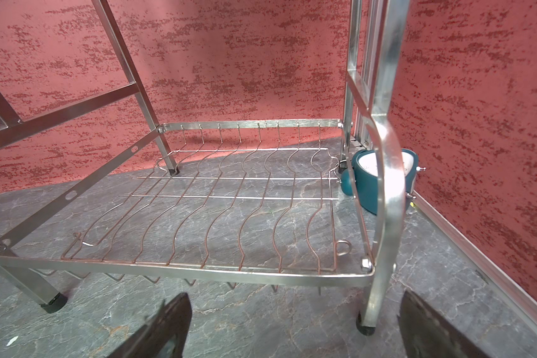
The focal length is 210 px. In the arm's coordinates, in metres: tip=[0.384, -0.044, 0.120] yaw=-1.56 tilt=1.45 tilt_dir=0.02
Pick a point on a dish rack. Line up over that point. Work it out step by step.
Dish rack: pixel (191, 206)
Where the gripper would land: below the image
Error right in the image ≈ -0.159 m
Error up in the image ≈ 0.204 m
Image right, in the arm's axes = (cos(yaw), sin(yaw)) = (cos(-1.56), sin(-1.56)) = (0.011, -1.000)
Image up, in the arm's axes = (-sin(yaw), cos(yaw)) = (1.000, 0.011)
Move = error right × image right + error up × image up = -0.159 × (0.011, -1.000) + 0.204 × (1.000, 0.011) = (0.202, 0.161) m
Goal = tip + move = (0.384, -0.044) + (0.202, 0.161) = (0.586, 0.117) m
Distance to move = √(0.202² + 0.161²) = 0.258 m
Already lined up (within 0.02 m)? 0.258 ≥ 0.02, so no
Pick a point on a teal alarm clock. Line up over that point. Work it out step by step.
Teal alarm clock: pixel (363, 158)
Where the gripper would land: below the image
Error right in the image ≈ 0.098 m
Error up in the image ≈ 0.212 m
Image right, in the arm's axes = (cos(yaw), sin(yaw)) = (cos(-1.56), sin(-1.56)) = (0.011, -1.000)
Image up, in the arm's axes = (-sin(yaw), cos(yaw)) = (1.000, 0.011)
Move = error right × image right + error up × image up = 0.098 × (0.011, -1.000) + 0.212 × (1.000, 0.011) = (0.213, -0.096) m
Goal = tip + move = (0.384, -0.044) + (0.213, -0.096) = (0.597, -0.140) m
Distance to move = √(0.213² + (-0.096)²) = 0.234 m
Already lined up (within 0.02 m)? 0.234 ≥ 0.02, so no
